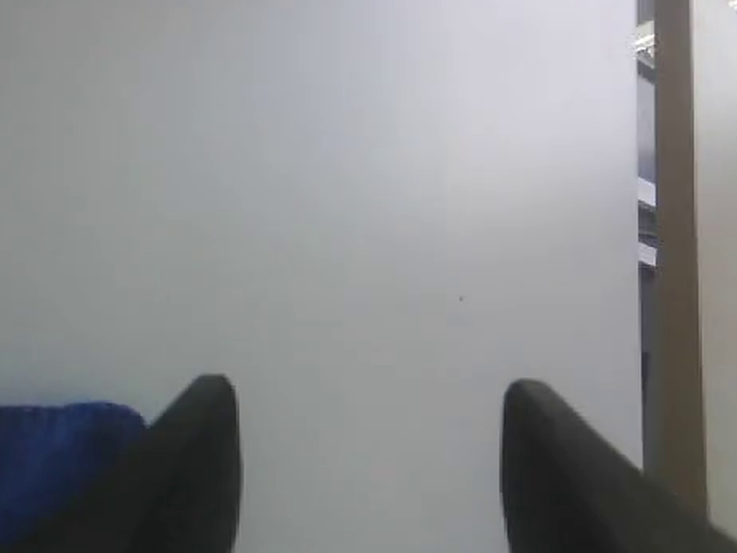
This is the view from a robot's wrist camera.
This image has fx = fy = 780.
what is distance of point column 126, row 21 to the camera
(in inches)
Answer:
About 8.6 in
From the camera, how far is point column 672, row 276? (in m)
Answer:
About 0.446 m
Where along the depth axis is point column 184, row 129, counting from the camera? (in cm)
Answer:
About 22.5 cm
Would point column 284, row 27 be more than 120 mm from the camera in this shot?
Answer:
Yes
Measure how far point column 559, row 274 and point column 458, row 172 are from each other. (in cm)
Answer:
About 6.7 cm
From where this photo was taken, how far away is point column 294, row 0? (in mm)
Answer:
About 260 mm
